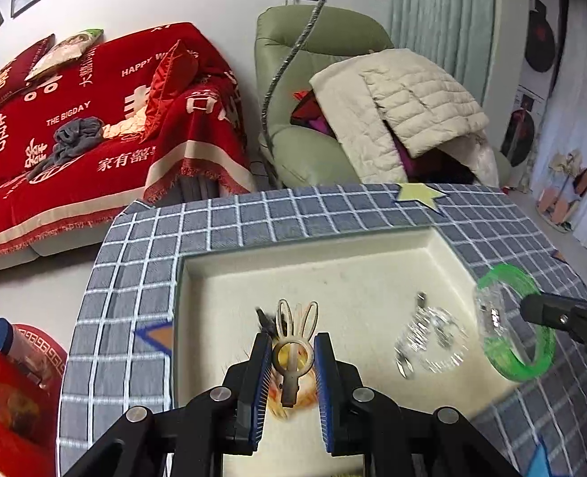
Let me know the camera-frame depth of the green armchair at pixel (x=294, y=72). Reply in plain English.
From the lens, the green armchair at pixel (x=294, y=72) is about 40.4 in away.
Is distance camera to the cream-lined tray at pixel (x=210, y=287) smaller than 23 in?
yes
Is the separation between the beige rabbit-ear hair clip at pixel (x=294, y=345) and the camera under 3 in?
no
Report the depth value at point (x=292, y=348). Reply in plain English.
The distance between the lens and point (x=292, y=348) is 4.7 in.
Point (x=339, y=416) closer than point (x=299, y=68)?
yes
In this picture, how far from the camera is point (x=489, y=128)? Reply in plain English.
Point (x=489, y=128) lies at roughly 43.4 in from the camera.
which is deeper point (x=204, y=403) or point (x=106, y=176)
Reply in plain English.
Between point (x=204, y=403) and point (x=106, y=176), the object deeper in the scene is point (x=106, y=176).
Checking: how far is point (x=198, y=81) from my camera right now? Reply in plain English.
From the viewpoint of this photo, point (x=198, y=81) is 42.2 in away.
